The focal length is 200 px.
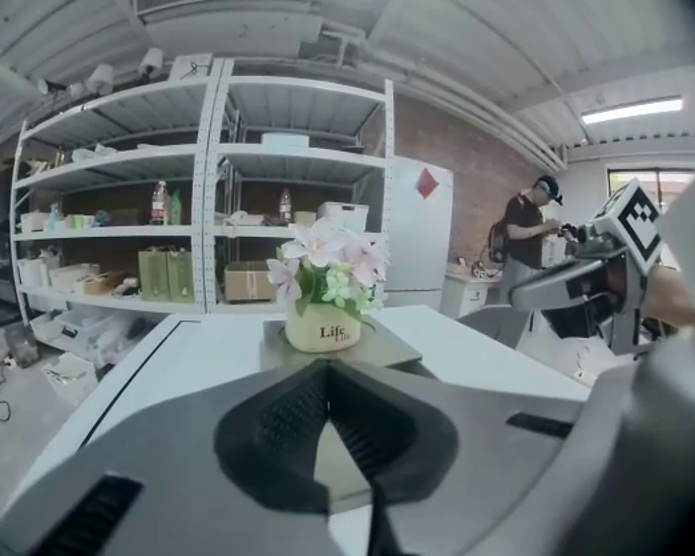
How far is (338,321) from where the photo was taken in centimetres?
29.6

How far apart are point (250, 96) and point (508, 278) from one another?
2.350m

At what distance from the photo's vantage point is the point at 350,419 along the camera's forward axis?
0.088 metres

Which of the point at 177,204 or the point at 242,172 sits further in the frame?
the point at 242,172

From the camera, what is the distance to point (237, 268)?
1.088 metres

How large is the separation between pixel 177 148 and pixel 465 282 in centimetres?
215.5

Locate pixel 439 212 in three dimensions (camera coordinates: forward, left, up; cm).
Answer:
(127.3, -62.5, 43.3)

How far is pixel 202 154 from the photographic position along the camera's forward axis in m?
0.726

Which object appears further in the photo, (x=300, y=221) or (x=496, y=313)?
(x=300, y=221)

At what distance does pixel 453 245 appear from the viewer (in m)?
2.175

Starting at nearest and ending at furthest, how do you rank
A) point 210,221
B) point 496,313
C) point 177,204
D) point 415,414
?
point 415,414 < point 496,313 < point 210,221 < point 177,204

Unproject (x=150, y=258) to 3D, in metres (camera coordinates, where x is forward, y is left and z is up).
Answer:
(0.756, 1.019, 0.086)

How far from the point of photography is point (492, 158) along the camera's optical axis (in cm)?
212.1

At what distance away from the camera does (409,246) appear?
4.157ft

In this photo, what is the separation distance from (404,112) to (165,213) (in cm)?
225.8

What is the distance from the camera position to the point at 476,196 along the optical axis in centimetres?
213.4

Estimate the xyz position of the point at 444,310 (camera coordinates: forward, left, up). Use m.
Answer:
(1.781, -0.890, -0.302)

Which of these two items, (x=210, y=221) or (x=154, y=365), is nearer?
(x=154, y=365)

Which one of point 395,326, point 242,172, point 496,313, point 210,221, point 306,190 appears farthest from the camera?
point 306,190

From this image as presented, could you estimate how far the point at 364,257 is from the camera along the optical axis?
9.95 inches

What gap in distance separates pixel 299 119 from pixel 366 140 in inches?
25.98

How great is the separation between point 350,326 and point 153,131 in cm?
210.8

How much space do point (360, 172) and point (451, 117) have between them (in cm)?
175.9
